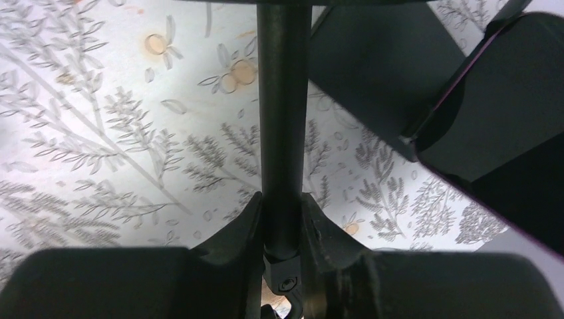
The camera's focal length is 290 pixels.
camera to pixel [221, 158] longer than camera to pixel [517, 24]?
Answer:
Yes.
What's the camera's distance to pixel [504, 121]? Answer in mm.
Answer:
107
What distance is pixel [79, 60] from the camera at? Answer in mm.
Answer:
125
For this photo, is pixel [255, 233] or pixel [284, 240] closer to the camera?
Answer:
pixel [255, 233]
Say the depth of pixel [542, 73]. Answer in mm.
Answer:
105
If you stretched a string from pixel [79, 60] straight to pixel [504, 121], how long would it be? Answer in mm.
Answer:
176
